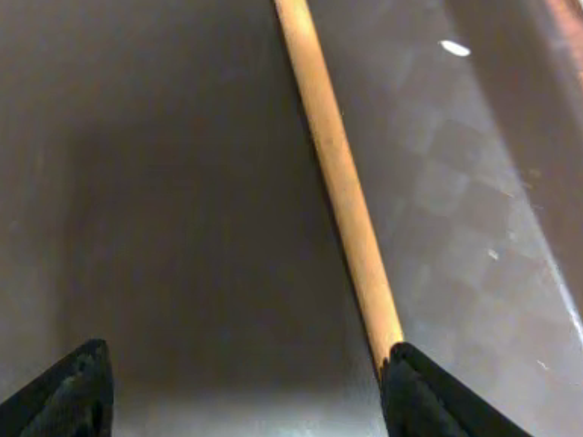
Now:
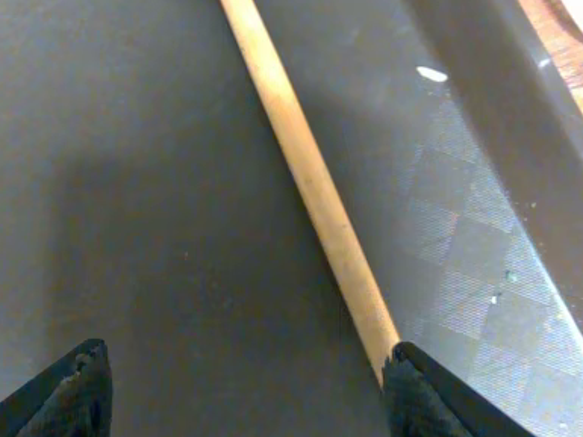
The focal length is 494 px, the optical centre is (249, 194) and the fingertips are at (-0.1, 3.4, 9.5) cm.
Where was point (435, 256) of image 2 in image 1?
[445, 212]
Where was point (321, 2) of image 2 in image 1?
out of view
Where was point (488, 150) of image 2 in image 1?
[500, 121]
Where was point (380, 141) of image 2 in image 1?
[401, 106]
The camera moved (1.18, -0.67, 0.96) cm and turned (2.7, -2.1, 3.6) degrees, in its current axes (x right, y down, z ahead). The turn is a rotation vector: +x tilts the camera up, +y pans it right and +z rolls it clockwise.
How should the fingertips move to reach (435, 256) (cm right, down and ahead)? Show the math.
In image 1: (445, 212)
Lens distortion: small
With the camera's turn undone = (445, 212) rotated by (-2.7, 2.1, -3.6) degrees = (468, 223)
Shift in x = 468 − 435 = 33 px
Pixels from centre = 468 − 249 = 219 px
Depth = (focal length × move right − pixels from centre × move ahead) / shift = (494 × 1.18 − 219 × 0.96) / 33 = (582.92 − 210.24) / 33 = 372.68 / 33 = 11.3 cm
Right of the camera = (x − centre x) × depth / focal length = (435 − 249) × 11.3 / 494 = 4.3 cm
Down from the camera = (y − centre y) × depth / focal length = (256 − 194) × 11.3 / 494 = 1.4 cm
From the fingertips = (right, down, depth) − fingertips = (4.3, 1.4, 11.3) − (-0.1, 3.4, 9.5) = (4.4, -2.0, 1.8) cm
Between the fingers? no
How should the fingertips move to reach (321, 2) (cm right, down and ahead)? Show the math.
In image 1: out of view, so can't triangulate
Estimated depth ≈ 12.0 cm
Right of the camera = (x − centre x) × depth / focal length = (321 − 249) × 12.0 / 494 = 1.7 cm
Down from the camera = (y − centre y) × depth / focal length = (2 − 194) × 12.0 / 494 = -4.7 cm
From the fingertips = (right, down, depth) − fingertips = (1.7, -4.7, 12.0) − (-0.1, 3.4, 9.5) = (1.8, -8.1, 2.5) cm
Between the fingers? no
